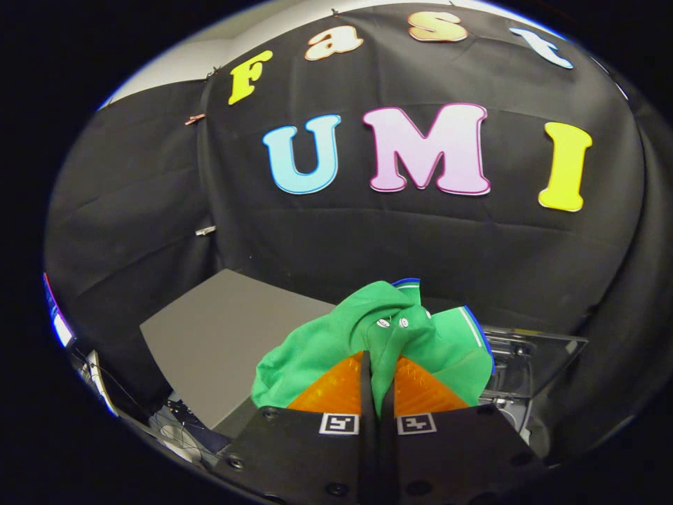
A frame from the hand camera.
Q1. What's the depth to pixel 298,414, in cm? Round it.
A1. 7cm

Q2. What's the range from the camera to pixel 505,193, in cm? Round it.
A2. 50cm

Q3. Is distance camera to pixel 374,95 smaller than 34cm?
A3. No

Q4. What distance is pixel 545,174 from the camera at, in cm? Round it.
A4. 40cm

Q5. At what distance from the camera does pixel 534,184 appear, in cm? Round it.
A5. 43cm

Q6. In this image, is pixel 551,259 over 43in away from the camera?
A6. No

